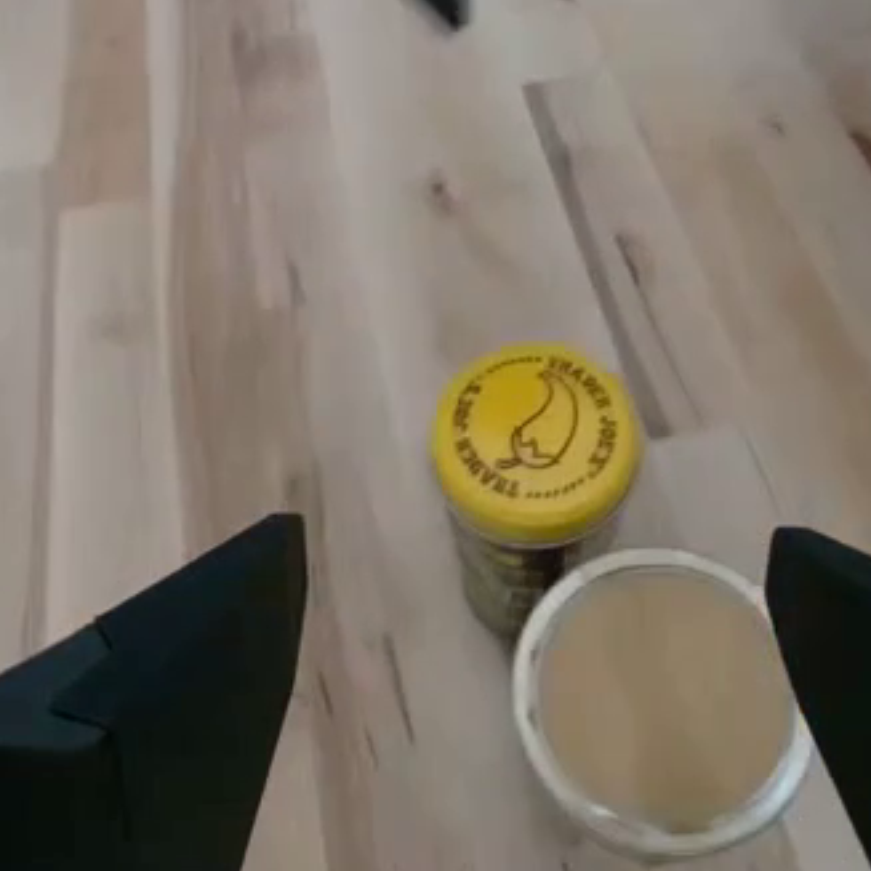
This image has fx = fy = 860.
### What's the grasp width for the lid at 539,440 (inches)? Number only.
1.9

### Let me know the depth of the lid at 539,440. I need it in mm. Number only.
195

